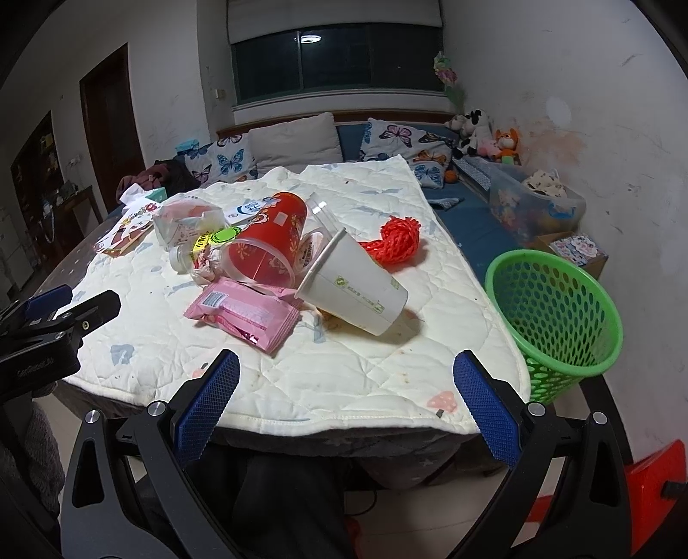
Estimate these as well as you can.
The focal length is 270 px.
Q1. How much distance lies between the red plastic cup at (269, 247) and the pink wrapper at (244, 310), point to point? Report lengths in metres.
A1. 0.067 m

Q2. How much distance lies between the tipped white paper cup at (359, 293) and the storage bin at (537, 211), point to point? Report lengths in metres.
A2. 0.943 m

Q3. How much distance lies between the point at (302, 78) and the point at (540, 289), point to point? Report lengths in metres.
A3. 2.629 m

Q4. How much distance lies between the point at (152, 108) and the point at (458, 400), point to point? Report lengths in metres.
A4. 2.669 m

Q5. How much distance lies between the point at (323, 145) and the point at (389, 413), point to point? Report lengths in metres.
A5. 1.672 m

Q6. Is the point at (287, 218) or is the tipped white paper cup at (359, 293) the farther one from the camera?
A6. the point at (287, 218)

